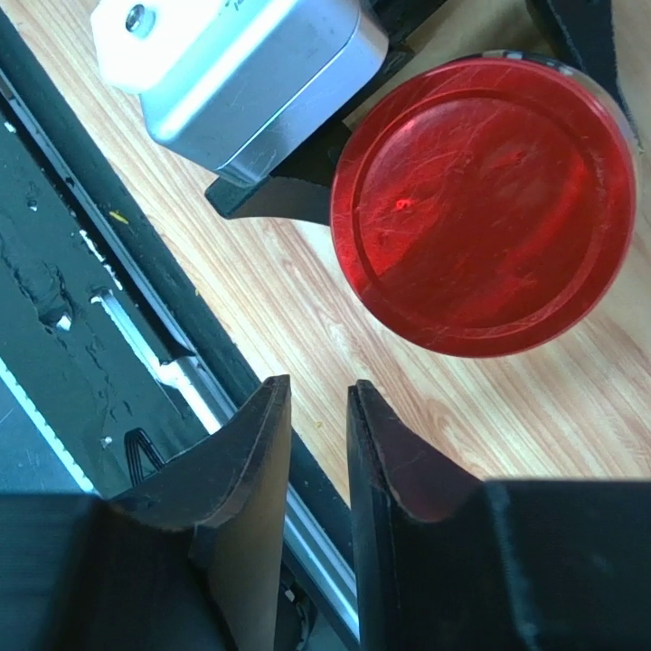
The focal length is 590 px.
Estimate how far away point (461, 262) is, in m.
0.122
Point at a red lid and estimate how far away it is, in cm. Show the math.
Pixel: (484, 197)
Endpoints: (331, 207), (635, 207)
Size in the image = 635 - 331 = 304 px
True size ~ 6.0 cm
Depth = focal length * true size / size in the image = 590 * 6.0 / 304 = 11.6 cm
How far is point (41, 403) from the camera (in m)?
0.377
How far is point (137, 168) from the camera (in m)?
0.302
